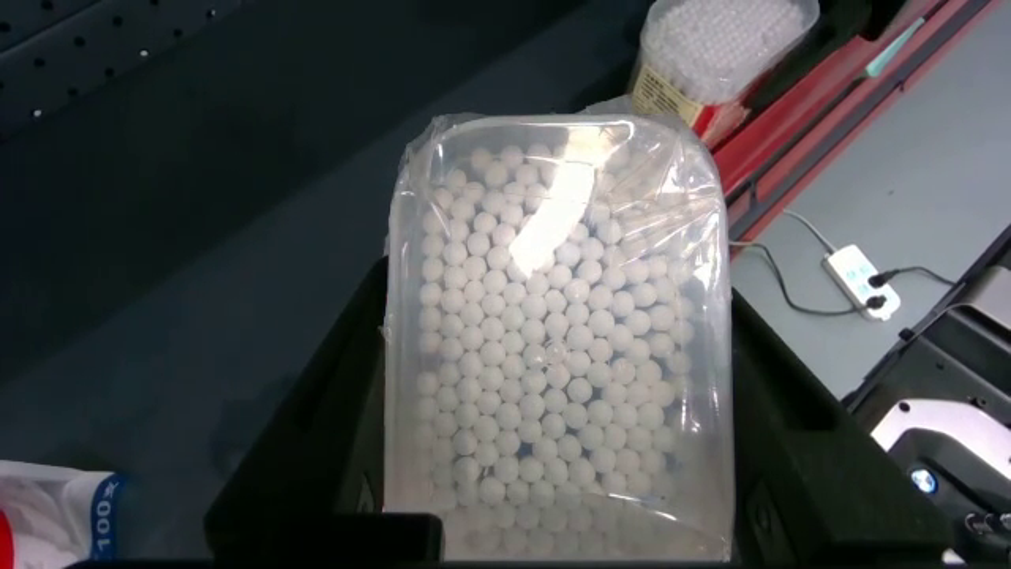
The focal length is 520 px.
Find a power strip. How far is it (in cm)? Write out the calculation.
Position in the image: (847, 266)
Opposite edges: (836, 252), (890, 316)
Span in the image = sqrt((890 - 836)^2 + (316 - 252)^2) = 84 px
Real span: about 18.9 cm
Distance = focal length * real span / span in the image = 520 * 18.9 / 84 = 117.0 cm
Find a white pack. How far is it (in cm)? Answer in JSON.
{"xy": [57, 500], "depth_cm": 21.1}
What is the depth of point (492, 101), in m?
0.344
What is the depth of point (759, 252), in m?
1.283
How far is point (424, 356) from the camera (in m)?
0.109
